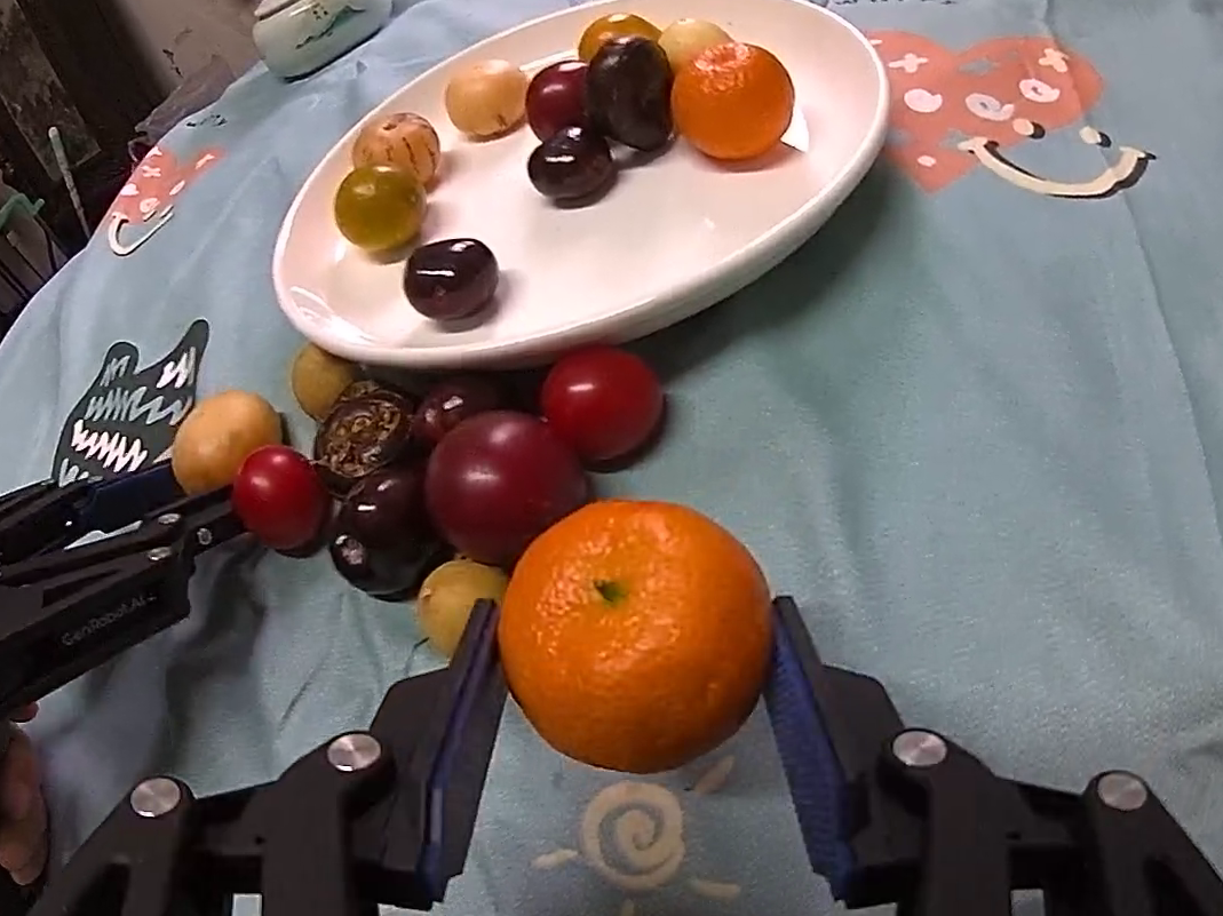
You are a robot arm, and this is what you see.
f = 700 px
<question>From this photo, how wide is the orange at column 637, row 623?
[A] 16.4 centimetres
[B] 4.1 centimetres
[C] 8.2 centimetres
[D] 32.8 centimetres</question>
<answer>B</answer>
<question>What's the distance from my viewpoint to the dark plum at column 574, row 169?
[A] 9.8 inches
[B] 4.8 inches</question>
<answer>A</answer>
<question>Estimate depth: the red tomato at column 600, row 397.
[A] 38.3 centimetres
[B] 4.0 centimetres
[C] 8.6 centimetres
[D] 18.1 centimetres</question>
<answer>D</answer>
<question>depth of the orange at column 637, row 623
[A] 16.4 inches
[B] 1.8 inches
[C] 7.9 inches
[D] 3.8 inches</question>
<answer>D</answer>
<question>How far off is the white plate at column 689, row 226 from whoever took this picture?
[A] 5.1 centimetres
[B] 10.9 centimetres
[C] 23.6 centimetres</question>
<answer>C</answer>
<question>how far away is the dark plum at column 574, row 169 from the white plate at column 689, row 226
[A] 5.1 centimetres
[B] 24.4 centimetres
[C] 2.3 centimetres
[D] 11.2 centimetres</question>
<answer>A</answer>
